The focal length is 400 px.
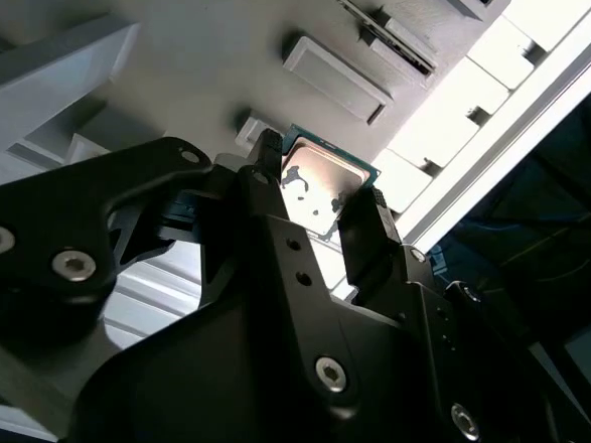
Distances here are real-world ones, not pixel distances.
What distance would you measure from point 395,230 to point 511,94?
138mm

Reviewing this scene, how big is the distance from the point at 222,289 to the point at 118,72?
0.520 ft

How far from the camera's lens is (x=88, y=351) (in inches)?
2.55

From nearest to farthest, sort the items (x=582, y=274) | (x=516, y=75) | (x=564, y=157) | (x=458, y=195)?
(x=516, y=75)
(x=458, y=195)
(x=564, y=157)
(x=582, y=274)

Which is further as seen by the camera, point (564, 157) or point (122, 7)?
point (564, 157)

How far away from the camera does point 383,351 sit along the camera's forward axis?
82 millimetres

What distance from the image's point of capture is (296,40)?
18.8 centimetres

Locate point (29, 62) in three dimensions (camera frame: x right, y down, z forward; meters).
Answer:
(-0.082, -0.049, 0.121)

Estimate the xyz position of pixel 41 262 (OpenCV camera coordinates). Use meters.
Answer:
(-0.040, 0.006, 0.062)

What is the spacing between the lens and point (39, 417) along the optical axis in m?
0.060

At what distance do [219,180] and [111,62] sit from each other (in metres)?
0.120

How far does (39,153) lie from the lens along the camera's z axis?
9.26 inches

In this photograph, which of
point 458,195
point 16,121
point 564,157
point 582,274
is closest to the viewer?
point 16,121

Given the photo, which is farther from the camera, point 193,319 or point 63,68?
point 63,68

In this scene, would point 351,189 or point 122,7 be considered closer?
point 351,189

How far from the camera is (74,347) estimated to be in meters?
0.064

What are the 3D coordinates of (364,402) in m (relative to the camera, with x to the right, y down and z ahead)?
(0.012, 0.031, 0.069)

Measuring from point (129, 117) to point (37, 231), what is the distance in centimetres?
16.7

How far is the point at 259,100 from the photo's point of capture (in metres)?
0.210

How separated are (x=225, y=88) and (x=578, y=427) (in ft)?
0.633

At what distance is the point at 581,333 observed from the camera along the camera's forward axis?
42.85 inches

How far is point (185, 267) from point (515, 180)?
3.756ft

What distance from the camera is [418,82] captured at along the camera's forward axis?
7.20 inches
